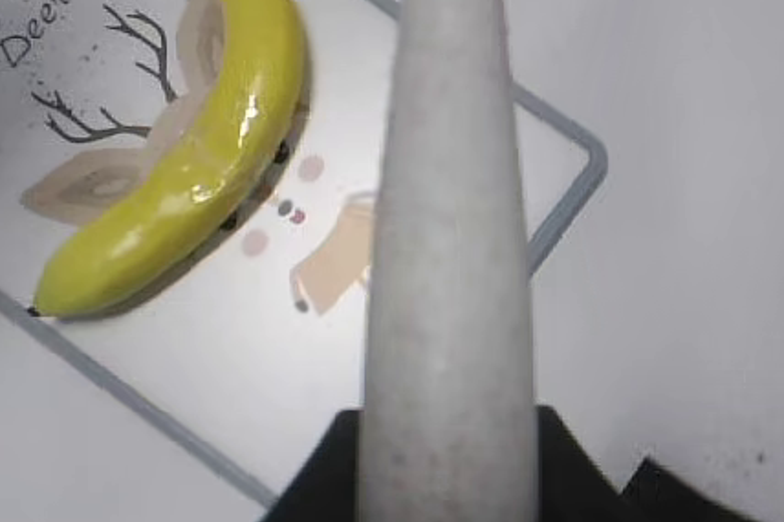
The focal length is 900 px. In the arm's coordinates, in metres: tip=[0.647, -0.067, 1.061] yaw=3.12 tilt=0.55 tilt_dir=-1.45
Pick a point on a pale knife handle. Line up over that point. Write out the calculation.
Pale knife handle: at (449, 251)
Where the gripper would land: (449, 479)
Offset right in the image ~ 0.003 m
Offset up in the image ~ 0.026 m
Image right, in the arm's axes = (cos(yaw), sin(yaw)) = (cos(3.12), sin(3.12)) = (-1.000, 0.022)
Image up, in the arm's axes = (-sin(yaw), cos(yaw)) = (-0.022, -1.000)
Move = offset right * image right + offset up * image up = 0.003 * (-1.000, 0.022) + 0.026 * (-0.022, -1.000) = (-0.004, -0.026) m
New position = tip + move = (0.647, -0.067) + (-0.004, -0.026) = (0.643, -0.093) m
Distance to move = sqrt((-0.004)**2 + (-0.026)**2) = 0.026 m
Already lined up (within 0.02 m)? 0.026 >= 0.02, so no
